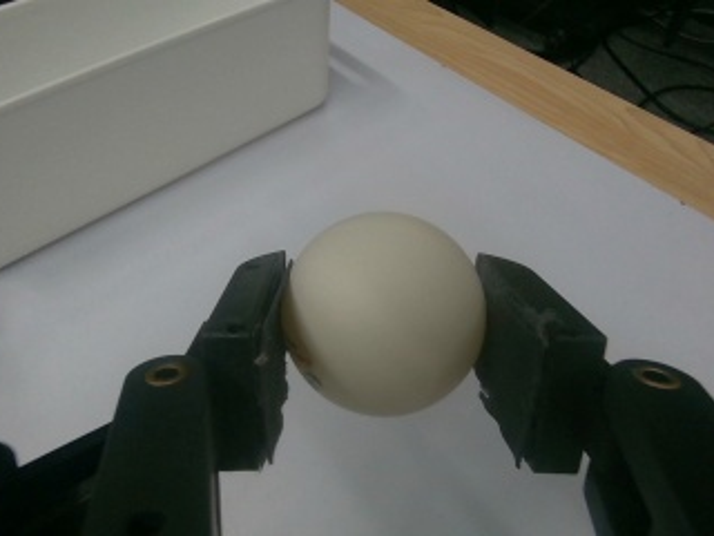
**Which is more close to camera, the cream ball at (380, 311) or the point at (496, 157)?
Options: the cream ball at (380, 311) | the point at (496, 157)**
the cream ball at (380, 311)

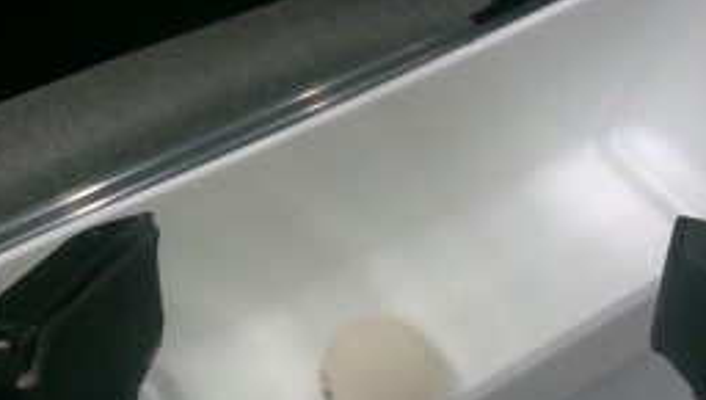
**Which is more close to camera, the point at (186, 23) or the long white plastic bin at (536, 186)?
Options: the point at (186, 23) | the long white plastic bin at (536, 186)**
the long white plastic bin at (536, 186)

